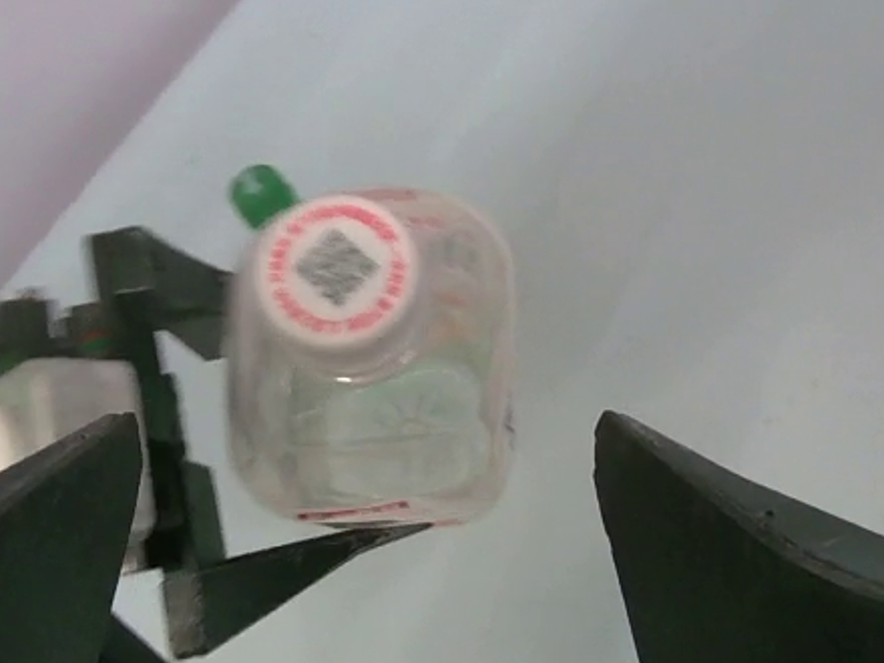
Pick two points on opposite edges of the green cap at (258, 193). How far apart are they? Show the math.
Physical size ≈ 3.0 cm
Edge pixels: (237, 207), (283, 178)
Size in the image = √((283 - 237)² + (207 - 178)²) = 54 px
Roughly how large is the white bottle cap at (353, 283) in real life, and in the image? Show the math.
Physical size ≈ 3.1 cm
Edge pixels: (262, 238), (411, 312)
Size in the image = √((411 - 262)² + (312 - 238)²) = 166 px
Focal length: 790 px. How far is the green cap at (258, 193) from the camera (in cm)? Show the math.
Distance from the camera = focal length × physical size / size in the image = 790 × 3.0 / 54 = 43.9 cm
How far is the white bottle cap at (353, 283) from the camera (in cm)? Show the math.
Distance from the camera = focal length × physical size / size in the image = 790 × 3.1 / 166 = 14.8 cm
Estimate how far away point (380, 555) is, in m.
0.46
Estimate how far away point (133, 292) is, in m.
0.23
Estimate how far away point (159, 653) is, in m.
0.48
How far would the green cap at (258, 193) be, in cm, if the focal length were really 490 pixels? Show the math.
Distance from the camera = focal length × physical size / size in the image = 490 × 3.0 / 54 = 27.2 cm
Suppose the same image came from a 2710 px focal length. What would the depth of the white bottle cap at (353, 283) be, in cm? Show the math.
Distance from the camera = focal length × physical size / size in the image = 2710 × 3.1 / 166 = 50.6 cm
